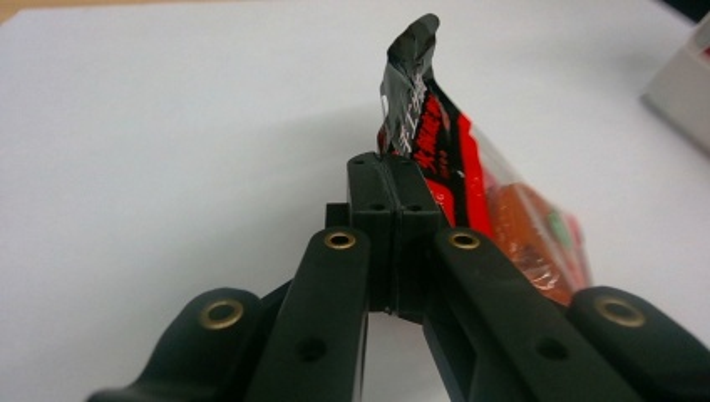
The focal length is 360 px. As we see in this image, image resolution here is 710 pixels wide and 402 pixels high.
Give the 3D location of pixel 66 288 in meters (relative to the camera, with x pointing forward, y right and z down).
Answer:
(0.122, -0.098, 0.030)

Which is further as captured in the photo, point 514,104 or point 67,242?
point 514,104

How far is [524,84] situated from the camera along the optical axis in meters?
0.285

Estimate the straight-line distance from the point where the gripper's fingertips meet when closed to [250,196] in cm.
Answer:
7.4

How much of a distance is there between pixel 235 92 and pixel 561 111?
236 millimetres

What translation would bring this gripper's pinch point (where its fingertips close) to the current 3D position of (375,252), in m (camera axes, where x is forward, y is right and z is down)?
(-0.017, 0.001, 0.017)

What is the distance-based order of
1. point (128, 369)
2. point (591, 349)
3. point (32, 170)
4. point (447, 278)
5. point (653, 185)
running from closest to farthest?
point (591, 349) → point (447, 278) → point (128, 369) → point (32, 170) → point (653, 185)

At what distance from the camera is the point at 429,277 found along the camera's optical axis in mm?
85

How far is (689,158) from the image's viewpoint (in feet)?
0.928

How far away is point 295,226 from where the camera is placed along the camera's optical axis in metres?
0.158

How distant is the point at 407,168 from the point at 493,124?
0.150 meters

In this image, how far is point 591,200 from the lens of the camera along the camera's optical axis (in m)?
0.223

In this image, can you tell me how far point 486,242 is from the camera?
0.079 metres

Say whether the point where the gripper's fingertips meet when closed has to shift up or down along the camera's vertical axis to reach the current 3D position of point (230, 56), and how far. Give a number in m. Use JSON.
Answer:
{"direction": "up", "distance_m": 0.082}

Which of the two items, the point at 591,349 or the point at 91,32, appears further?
the point at 91,32

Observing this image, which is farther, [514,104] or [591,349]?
[514,104]

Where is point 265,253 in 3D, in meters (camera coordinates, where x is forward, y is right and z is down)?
(0.147, -0.036, 0.021)

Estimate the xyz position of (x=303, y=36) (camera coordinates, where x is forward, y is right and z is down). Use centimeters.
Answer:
(24.8, -3.5, -11.3)

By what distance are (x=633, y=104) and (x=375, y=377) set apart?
0.330 meters

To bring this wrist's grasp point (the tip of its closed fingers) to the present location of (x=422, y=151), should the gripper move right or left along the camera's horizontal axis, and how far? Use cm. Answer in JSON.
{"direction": "right", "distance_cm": 2.0}

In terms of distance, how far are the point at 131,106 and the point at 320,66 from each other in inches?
4.39

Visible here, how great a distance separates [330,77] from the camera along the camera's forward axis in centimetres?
22.9

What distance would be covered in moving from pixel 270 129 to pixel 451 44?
182mm

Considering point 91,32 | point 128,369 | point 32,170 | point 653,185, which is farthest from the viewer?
point 653,185

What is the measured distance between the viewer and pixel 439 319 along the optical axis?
8.0 cm

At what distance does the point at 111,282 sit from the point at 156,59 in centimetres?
13.2

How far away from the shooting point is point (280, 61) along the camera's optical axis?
0.741ft
